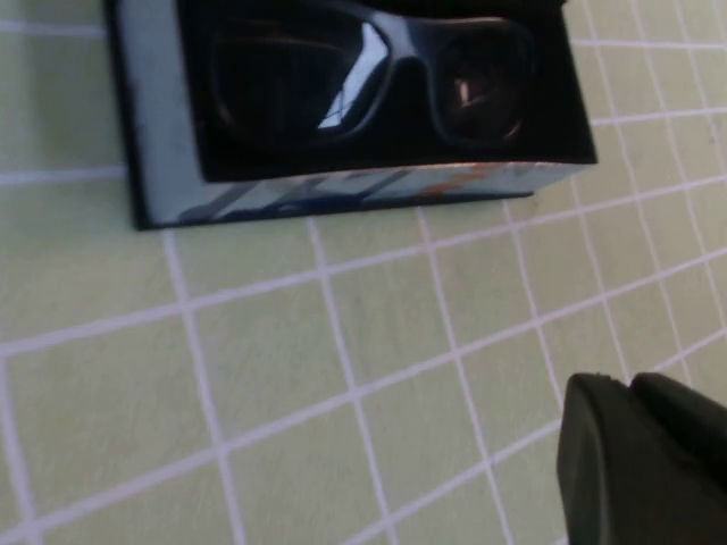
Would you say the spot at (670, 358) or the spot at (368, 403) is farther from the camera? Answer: spot at (670, 358)
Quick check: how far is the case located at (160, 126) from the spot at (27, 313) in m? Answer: 0.062
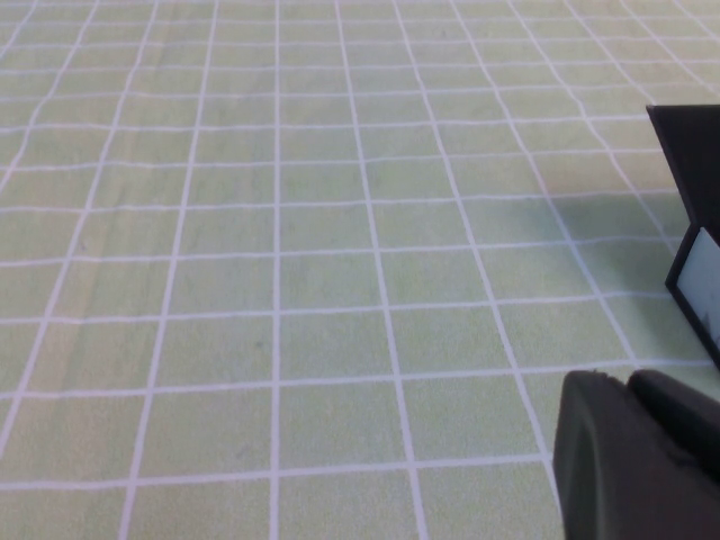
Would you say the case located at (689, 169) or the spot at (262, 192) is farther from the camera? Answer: spot at (262, 192)
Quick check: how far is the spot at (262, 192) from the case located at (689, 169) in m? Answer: 0.204
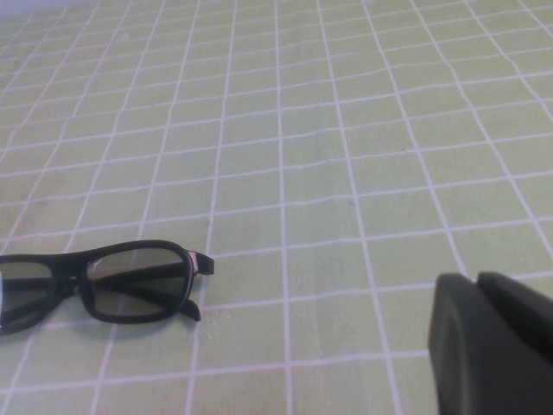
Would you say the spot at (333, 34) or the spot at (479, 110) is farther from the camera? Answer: spot at (333, 34)
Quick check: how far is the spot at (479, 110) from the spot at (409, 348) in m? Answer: 0.233
